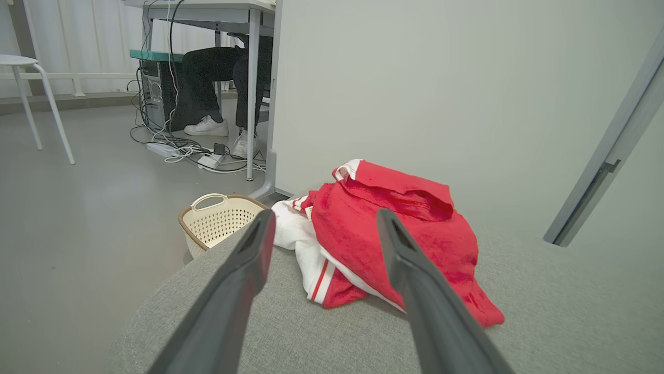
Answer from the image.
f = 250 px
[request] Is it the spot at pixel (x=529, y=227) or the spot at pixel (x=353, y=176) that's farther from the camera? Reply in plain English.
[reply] It's the spot at pixel (x=529, y=227).
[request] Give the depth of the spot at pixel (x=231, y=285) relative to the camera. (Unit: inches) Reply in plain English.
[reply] Roughly 2.8 inches.
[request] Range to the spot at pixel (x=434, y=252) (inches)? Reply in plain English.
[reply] It's 10.5 inches away.
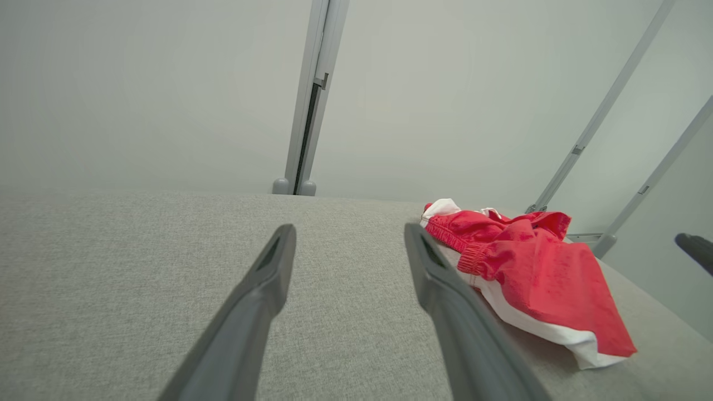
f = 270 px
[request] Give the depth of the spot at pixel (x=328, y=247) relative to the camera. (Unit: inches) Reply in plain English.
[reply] Roughly 11.4 inches.
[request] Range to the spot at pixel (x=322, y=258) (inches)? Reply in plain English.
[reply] It's 10.6 inches away.
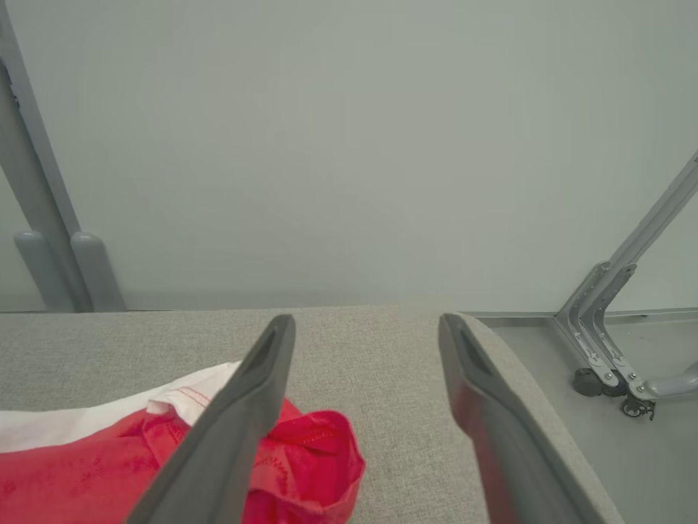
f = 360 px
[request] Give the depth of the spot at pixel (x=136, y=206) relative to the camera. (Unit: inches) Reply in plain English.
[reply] Roughly 20.0 inches.
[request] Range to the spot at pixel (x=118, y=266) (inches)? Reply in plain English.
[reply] It's 22.1 inches away.
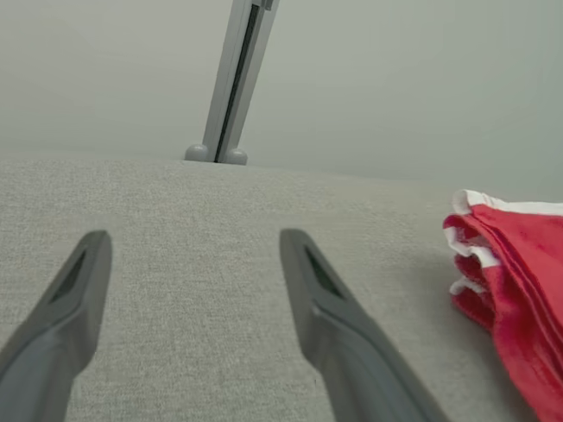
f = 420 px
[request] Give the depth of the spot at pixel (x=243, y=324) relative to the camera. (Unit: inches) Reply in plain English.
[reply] Roughly 8.7 inches.
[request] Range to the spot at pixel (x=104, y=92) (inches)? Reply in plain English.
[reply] It's 24.1 inches away.
